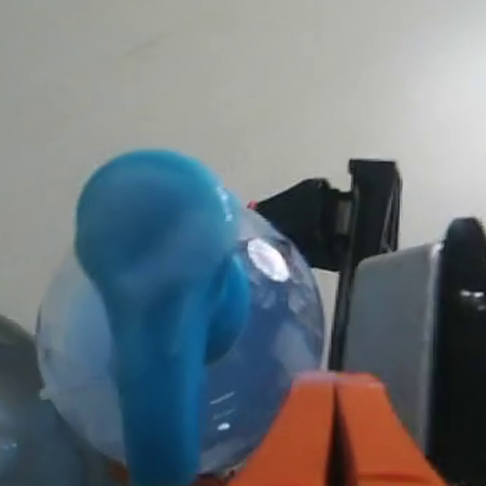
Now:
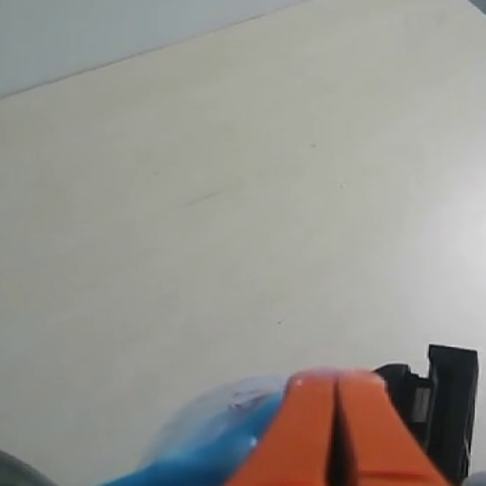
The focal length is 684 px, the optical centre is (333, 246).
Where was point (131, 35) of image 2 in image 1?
out of view
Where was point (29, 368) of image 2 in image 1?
out of view
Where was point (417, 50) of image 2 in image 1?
out of view
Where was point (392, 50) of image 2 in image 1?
out of view
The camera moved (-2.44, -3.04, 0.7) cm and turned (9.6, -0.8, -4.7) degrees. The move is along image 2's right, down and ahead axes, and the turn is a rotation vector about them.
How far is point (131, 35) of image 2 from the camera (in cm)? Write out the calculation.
In image 1: out of view, so can't triangulate
Depth by eye ≈ 54.6 cm
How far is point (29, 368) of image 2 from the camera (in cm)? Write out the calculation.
In image 1: out of view, so can't triangulate
Depth by eye ≈ 36.5 cm
